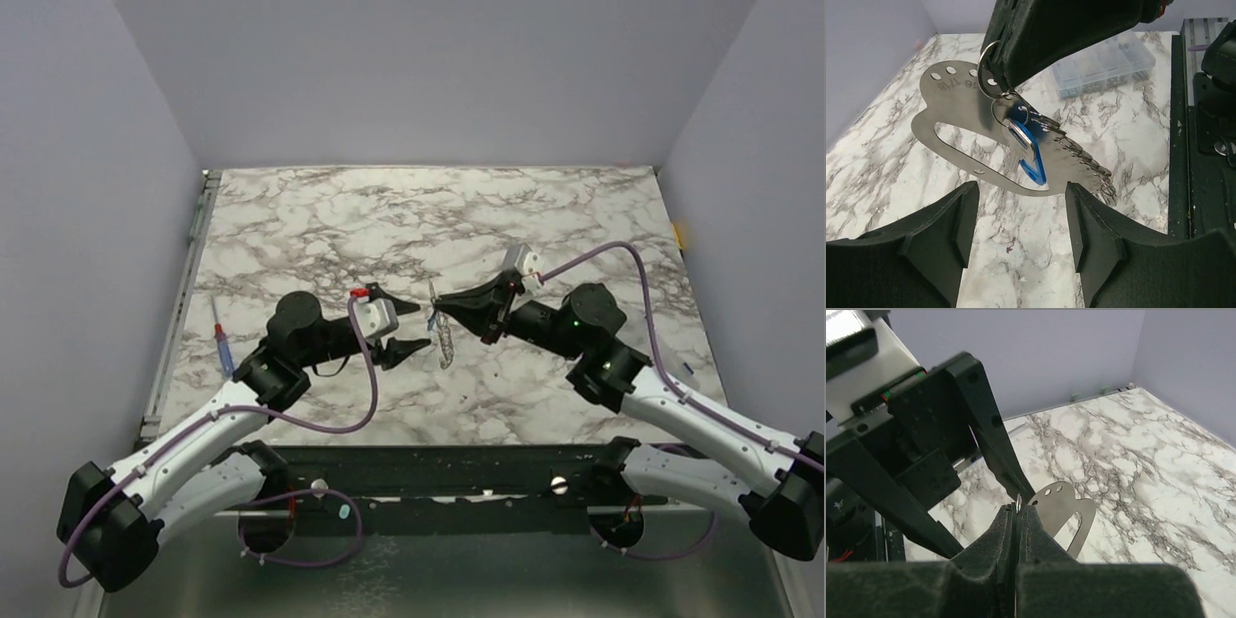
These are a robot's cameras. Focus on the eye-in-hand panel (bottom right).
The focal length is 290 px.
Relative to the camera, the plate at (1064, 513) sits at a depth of 17.0 cm.
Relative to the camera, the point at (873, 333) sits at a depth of 14.0 cm.
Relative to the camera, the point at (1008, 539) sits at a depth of 9.5 cm.
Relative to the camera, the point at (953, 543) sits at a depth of 18.0 cm.
